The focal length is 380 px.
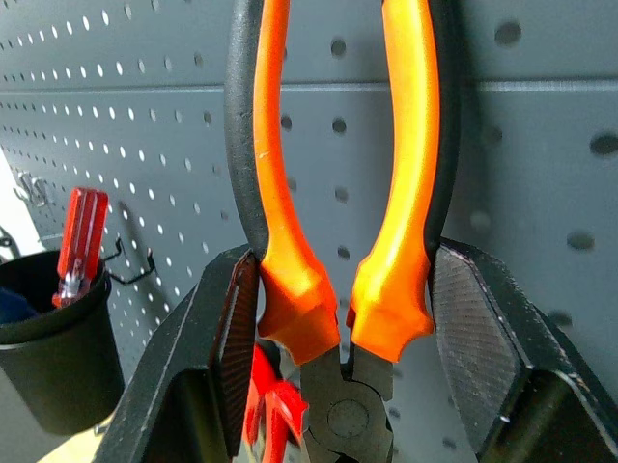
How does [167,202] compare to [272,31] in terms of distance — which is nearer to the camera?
[272,31]

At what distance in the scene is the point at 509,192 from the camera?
106 millimetres

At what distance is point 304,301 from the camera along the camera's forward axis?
8.4 centimetres

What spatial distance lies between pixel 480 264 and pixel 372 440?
0.175 feet

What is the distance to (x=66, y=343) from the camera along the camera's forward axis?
25.4cm

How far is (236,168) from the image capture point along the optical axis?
0.263 ft

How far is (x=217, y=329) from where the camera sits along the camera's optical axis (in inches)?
2.56

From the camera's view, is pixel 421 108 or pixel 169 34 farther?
pixel 169 34

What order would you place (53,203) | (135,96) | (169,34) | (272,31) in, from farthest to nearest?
(53,203) > (135,96) > (169,34) > (272,31)

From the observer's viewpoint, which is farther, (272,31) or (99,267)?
(99,267)

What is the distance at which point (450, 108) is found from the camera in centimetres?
8.1

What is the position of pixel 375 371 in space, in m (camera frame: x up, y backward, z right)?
(-0.035, -0.094, 0.018)

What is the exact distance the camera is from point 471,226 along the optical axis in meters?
0.12

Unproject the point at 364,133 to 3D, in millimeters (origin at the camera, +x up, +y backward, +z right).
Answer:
(32, -125, 20)

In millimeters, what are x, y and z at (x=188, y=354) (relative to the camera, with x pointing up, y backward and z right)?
(-20, -61, -18)

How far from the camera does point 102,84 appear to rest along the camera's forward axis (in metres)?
0.22

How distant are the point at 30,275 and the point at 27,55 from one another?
0.538ft

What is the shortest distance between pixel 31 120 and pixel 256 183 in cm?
34.9

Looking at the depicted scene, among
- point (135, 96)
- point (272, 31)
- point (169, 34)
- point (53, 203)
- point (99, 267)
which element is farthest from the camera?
point (53, 203)

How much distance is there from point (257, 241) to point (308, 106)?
0.232 feet

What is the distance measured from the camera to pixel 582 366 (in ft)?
0.19

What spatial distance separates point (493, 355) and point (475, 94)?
0.07 m

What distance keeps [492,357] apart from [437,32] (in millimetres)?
64
